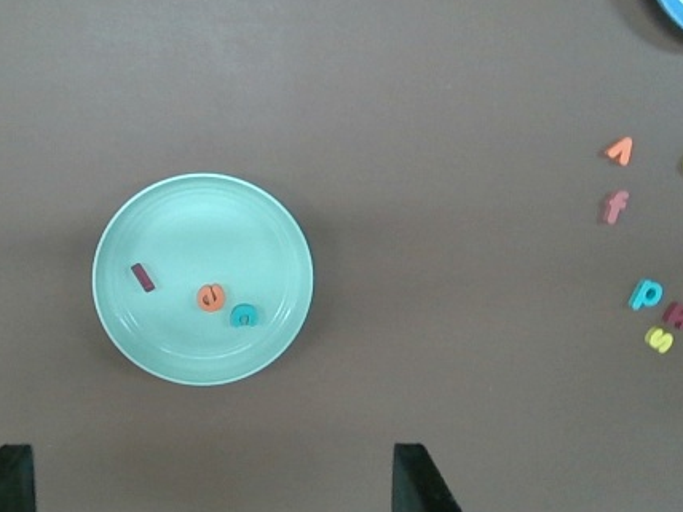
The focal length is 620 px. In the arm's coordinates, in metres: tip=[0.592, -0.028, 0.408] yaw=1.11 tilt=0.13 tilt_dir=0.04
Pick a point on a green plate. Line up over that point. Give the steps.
Green plate: at (197, 230)
Where the gripper would land: (213, 203)
Gap right in the picture ~ -0.016 m
Gap up in the picture ~ -0.025 m
Picture right, in the arm's axes = (cos(yaw), sin(yaw)) = (cos(1.11), sin(1.11)) = (0.445, 0.896)
Picture up, in the arm's axes = (-sin(yaw), cos(yaw)) = (-0.896, 0.445)
Move = gap right * picture right + gap up * picture up = -0.016 * (0.445, 0.896) + (-0.025) * (-0.896, 0.445) = (0.015, -0.025) m
Goal = tip + move = (0.592, -0.028) + (0.015, -0.025) = (0.607, -0.053) m
Length of the move = sqrt(0.015**2 + (-0.025)**2) = 0.029 m
Lined up to begin with (within 0.02 m)? 0.029 >= 0.02, so no
